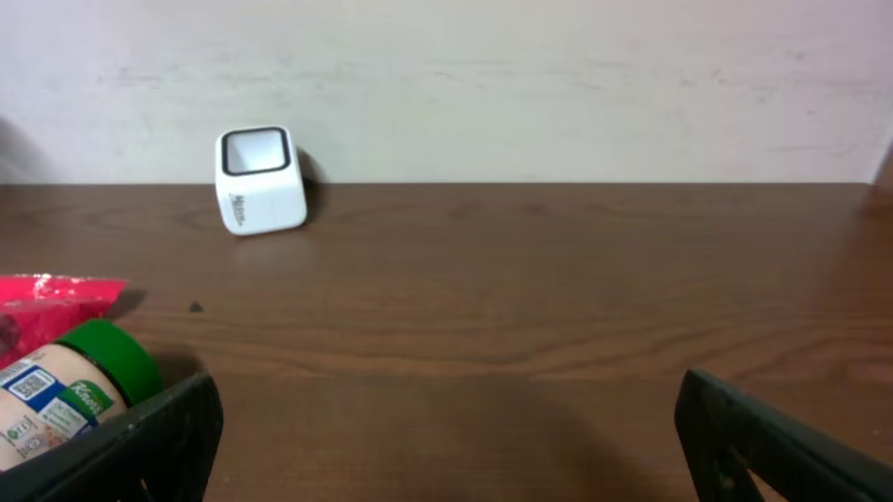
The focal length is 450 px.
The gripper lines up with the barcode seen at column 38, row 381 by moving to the left.
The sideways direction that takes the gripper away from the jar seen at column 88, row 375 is right.
